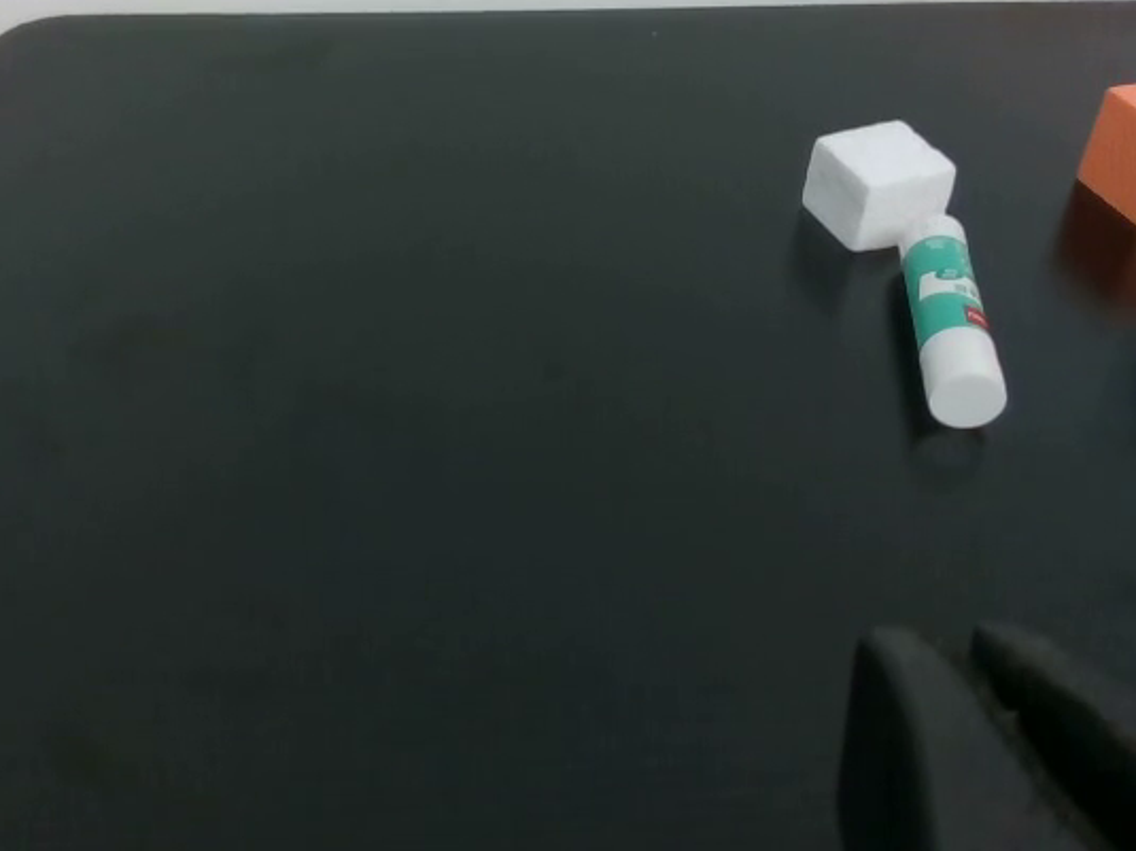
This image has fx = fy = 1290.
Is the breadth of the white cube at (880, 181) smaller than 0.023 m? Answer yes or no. No.
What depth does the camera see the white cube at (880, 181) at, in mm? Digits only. 430
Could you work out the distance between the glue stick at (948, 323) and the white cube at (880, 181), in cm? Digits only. 6.9
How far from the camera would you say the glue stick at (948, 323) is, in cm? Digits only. 38.3
